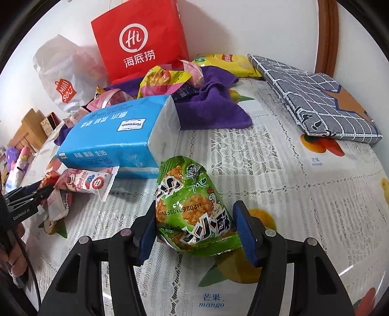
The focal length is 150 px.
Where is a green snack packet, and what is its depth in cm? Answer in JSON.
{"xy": [193, 209], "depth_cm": 9.0}
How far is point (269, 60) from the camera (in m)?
0.333
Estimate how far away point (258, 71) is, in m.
0.276
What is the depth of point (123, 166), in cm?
13.4
